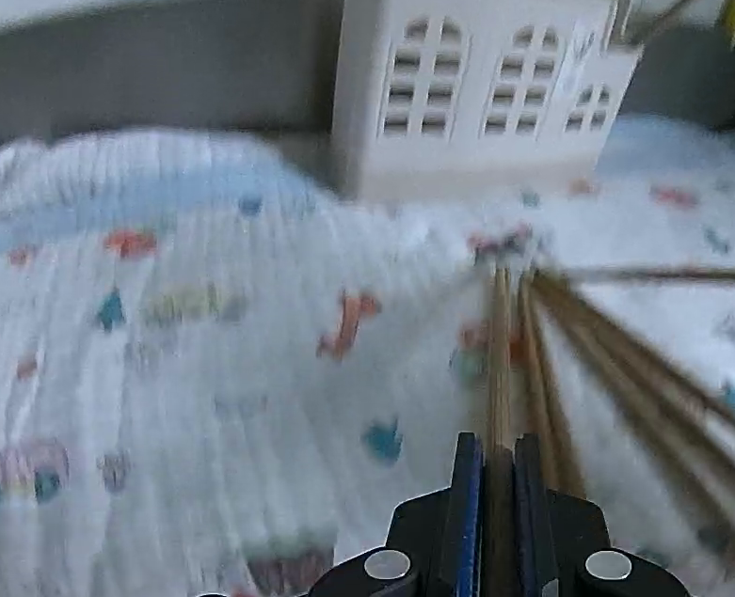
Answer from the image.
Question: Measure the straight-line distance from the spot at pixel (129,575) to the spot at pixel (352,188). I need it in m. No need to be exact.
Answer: About 0.25 m.

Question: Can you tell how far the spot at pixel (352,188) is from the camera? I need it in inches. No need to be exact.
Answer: Depth: 14 in.

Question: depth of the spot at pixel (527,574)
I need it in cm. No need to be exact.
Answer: Estimated at 8 cm.

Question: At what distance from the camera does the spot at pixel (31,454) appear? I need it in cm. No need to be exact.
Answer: Depth: 20 cm.

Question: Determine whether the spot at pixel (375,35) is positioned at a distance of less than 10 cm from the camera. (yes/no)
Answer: no

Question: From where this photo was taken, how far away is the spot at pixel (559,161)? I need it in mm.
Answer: The camera is 367 mm from the spot at pixel (559,161).

